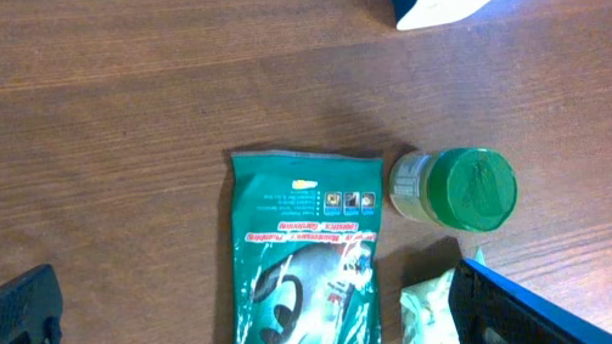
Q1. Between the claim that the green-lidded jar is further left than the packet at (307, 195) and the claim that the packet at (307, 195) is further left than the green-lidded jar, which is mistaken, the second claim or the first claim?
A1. The first claim

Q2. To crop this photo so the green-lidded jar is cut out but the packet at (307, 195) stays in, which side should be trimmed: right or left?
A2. Right

